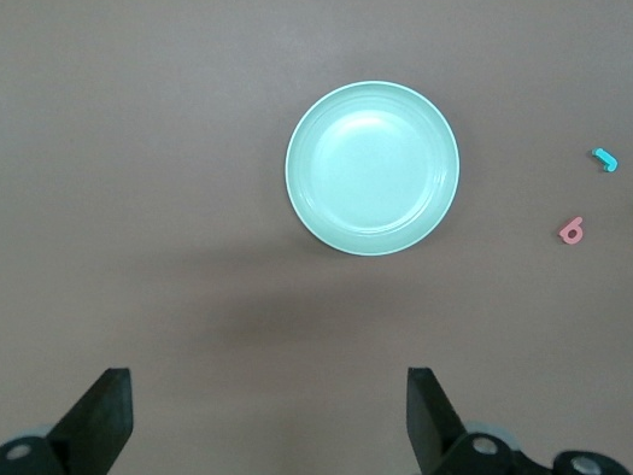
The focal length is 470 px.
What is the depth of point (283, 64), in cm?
53.4
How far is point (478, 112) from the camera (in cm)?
54.5
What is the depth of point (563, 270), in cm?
57.3
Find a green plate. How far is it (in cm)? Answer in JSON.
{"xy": [373, 160], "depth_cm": 54.3}
